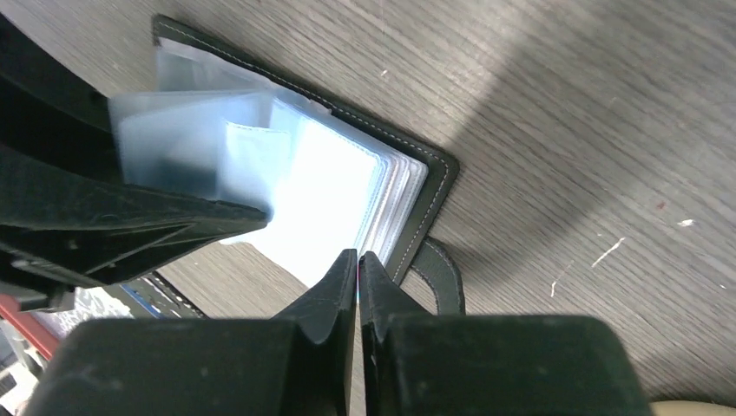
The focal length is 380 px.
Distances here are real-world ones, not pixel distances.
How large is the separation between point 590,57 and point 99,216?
0.16 meters

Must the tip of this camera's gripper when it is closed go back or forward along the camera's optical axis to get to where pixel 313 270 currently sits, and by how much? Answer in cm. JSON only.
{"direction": "forward", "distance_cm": 4.8}

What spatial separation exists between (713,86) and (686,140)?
0.051ft

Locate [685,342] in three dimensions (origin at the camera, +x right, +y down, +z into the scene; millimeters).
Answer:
(119, 48, 137)

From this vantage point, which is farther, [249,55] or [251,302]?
[251,302]

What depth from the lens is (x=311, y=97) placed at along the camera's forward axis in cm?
15.9

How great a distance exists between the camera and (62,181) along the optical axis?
4.61 inches

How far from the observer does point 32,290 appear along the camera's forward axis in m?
0.15

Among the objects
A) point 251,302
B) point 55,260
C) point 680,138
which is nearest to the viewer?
point 680,138

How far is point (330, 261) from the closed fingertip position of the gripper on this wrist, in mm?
41

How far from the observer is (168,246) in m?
0.18

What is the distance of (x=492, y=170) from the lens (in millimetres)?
140

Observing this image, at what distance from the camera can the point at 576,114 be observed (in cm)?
11.8

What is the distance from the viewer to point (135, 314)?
1.278 ft

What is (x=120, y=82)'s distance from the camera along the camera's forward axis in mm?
220

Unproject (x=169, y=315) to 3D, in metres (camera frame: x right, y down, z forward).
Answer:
(-0.186, 0.098, 0.358)

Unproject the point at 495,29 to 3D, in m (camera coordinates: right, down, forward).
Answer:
(0.041, -0.058, 0.117)

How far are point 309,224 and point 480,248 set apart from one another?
7.9 cm

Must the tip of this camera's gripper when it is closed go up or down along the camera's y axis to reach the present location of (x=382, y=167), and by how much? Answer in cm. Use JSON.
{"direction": "up", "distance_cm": 3.5}

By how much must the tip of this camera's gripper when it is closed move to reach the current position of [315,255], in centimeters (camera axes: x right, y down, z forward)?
(-2.1, 0.3, 4.0)

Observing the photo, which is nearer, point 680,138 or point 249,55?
point 680,138

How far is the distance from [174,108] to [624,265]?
171mm

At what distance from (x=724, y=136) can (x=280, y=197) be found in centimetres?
16.0

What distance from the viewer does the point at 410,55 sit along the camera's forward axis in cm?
13.3

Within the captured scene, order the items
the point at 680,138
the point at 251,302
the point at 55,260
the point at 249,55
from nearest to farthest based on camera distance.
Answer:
the point at 680,138 → the point at 55,260 → the point at 249,55 → the point at 251,302

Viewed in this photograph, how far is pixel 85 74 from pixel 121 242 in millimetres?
145

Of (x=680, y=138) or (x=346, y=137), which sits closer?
(x=680, y=138)
